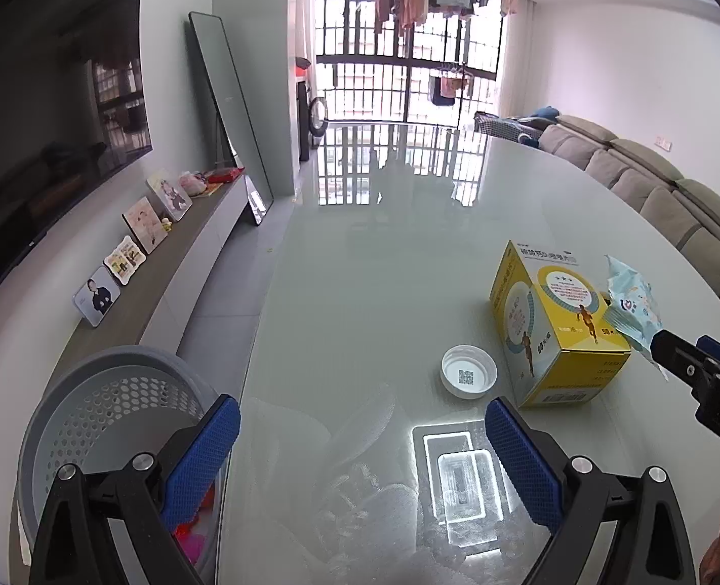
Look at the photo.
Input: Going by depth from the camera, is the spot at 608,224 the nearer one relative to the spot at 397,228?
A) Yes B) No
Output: B
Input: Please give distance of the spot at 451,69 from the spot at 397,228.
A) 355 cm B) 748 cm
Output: A
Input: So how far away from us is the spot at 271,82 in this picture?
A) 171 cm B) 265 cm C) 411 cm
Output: A
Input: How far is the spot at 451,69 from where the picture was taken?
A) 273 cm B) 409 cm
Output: A
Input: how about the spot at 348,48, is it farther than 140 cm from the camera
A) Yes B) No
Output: A
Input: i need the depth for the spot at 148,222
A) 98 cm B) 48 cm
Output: A
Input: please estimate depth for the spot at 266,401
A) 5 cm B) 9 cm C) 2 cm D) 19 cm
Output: D
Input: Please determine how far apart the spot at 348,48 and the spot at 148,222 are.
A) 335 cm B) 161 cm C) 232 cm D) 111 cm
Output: A
